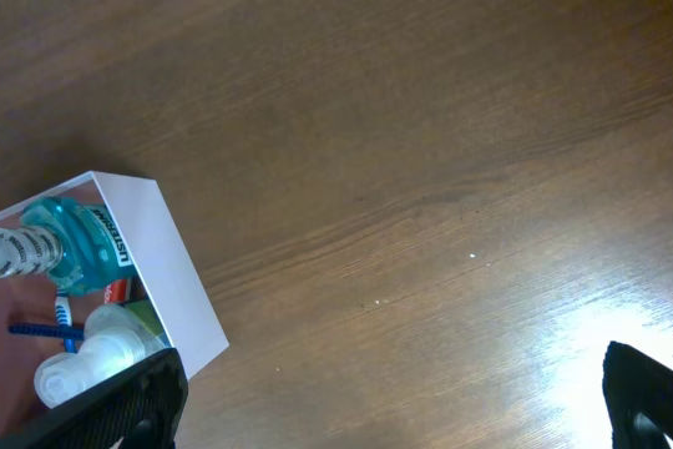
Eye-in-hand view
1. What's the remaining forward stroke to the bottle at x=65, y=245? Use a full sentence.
The approach-axis offset between the TCP and the bottle at x=65, y=245 is 18.0 cm.
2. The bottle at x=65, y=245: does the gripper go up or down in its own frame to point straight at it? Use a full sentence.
For pointing at the bottle at x=65, y=245, the required vertical shift in the end effector's frame is down.
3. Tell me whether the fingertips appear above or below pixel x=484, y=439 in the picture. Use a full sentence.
The fingertips appear above pixel x=484, y=439 in the picture.
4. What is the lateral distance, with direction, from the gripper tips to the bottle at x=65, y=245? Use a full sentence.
Compared with the fingertips, the bottle at x=65, y=245 sits off to the side by 22.5 cm to the left.
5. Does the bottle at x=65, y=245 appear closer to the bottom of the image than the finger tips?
No.
